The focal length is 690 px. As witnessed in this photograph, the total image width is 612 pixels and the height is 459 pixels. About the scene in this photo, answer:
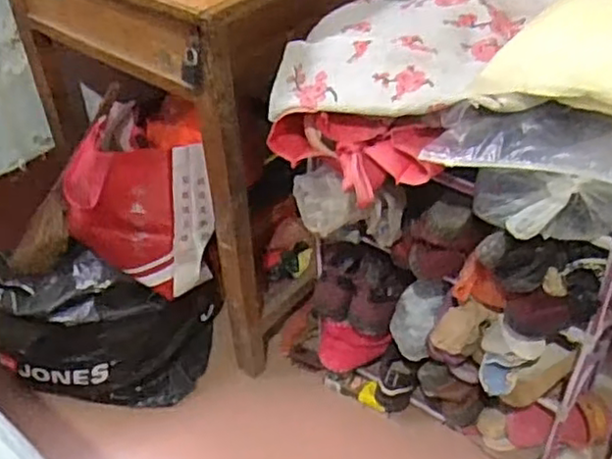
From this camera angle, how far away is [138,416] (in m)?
1.335

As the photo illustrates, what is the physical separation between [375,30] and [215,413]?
2.577 feet

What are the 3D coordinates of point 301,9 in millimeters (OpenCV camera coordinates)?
(-6, -347, 1106)

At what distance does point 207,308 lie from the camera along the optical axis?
1437 millimetres

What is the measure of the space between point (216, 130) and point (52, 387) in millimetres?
656

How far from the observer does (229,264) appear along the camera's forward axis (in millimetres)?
1207

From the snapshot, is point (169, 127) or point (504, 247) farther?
point (169, 127)

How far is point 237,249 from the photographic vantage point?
1183 mm

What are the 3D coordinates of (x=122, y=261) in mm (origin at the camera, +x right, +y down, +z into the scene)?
(-321, 56, 1212)

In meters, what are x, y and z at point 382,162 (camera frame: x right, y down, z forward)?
(0.099, -0.086, 0.883)

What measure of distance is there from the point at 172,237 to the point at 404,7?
0.542 metres

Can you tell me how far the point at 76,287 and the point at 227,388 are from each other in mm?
358

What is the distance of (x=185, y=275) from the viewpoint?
1.239m

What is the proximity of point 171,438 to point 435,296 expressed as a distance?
575 mm

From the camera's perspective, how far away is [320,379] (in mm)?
1367

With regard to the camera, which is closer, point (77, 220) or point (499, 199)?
point (499, 199)

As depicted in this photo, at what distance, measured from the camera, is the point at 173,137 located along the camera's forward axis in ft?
4.360

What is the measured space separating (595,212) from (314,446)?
0.670 meters

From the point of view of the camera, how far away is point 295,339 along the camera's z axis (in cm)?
143.7

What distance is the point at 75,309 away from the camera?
1240mm

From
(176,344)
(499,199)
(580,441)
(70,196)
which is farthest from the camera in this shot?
(176,344)

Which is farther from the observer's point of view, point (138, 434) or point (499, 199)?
point (138, 434)

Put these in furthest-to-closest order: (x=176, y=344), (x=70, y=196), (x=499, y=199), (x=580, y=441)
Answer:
(x=176, y=344), (x=70, y=196), (x=580, y=441), (x=499, y=199)
